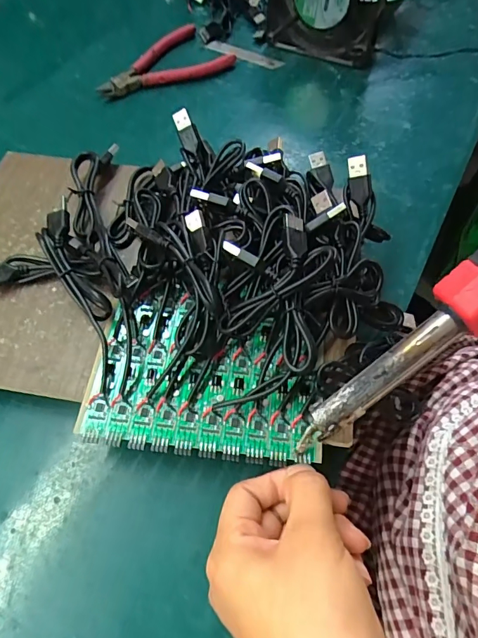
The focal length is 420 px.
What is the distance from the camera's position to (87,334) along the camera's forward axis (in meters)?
0.28

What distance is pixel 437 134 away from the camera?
42.2 cm

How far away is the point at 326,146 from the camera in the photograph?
1.357 ft

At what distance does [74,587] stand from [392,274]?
29.8 cm

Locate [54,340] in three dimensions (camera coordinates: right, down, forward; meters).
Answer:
(-0.120, 0.014, 0.276)

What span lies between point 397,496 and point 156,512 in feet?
0.65

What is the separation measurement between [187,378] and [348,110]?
13.55 inches

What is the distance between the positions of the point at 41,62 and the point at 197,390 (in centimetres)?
71.1

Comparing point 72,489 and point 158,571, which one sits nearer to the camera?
point 158,571

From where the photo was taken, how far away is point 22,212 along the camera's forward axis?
32.9cm

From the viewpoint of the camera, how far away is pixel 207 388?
0.26m

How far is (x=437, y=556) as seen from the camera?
282 mm

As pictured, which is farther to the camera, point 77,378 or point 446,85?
point 446,85

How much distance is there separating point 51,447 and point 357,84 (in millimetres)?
464

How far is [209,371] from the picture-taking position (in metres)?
0.26

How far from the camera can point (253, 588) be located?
0.18 metres

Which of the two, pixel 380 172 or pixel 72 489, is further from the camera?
pixel 380 172

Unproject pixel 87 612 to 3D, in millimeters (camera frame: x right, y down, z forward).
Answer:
(-81, 157, 227)

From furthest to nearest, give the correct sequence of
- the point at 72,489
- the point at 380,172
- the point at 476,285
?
the point at 380,172 → the point at 72,489 → the point at 476,285

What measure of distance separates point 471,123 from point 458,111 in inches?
0.96

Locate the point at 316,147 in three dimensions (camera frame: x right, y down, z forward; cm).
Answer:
(7.6, -16.9, 41.8)

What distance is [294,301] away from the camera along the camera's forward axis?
0.26 metres

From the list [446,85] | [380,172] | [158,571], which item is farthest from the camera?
[446,85]
